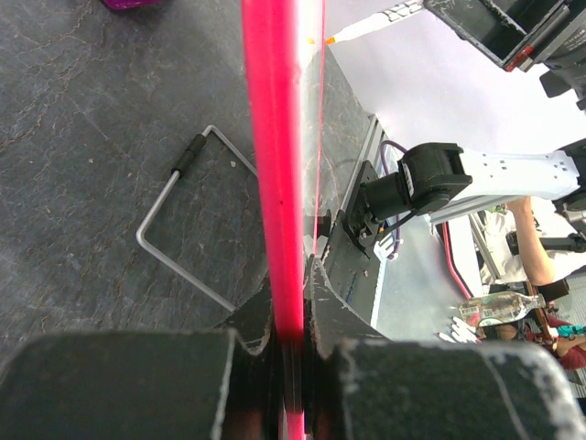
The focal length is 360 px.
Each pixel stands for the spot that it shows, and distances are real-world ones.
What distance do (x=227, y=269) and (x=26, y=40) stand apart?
20.1cm

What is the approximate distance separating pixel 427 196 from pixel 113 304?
1.307 ft

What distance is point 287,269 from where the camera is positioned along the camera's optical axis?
0.212 ft

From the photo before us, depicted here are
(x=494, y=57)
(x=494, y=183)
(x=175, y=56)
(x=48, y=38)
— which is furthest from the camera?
(x=494, y=183)

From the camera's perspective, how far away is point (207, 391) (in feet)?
0.100

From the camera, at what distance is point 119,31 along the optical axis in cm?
28.1

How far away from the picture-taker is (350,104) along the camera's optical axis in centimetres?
68.3

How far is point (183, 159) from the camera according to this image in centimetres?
28.9

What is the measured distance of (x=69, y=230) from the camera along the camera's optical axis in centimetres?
20.4

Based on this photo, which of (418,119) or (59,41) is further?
(418,119)

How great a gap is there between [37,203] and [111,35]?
15.4cm

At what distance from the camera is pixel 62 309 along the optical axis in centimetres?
18.9

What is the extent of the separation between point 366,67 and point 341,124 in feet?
0.652

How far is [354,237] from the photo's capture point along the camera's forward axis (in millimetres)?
492

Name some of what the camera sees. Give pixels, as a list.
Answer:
- bent wire stand [159,202]

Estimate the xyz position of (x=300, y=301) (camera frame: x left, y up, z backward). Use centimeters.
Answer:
(0.0, -1.6, -7.3)

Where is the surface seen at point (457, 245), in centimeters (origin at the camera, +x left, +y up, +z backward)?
(-42.7, -6.6, -96.2)

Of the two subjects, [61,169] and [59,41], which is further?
[59,41]
